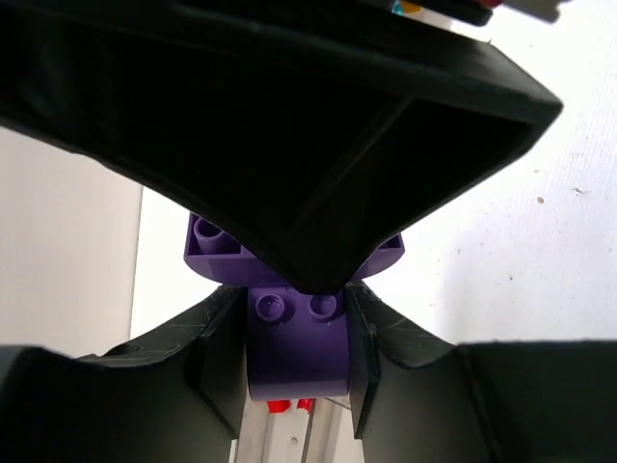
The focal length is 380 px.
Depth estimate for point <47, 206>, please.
About 17.0 in.
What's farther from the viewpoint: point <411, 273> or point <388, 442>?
Point <411, 273>.
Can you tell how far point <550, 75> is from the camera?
About 12.1 in.
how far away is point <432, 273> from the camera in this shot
About 14.1 in.
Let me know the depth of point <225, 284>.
About 4.6 in.
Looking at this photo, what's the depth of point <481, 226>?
About 13.2 in.
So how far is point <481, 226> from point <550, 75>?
About 5.3 in.
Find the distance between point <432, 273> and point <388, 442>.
About 12.1 in.
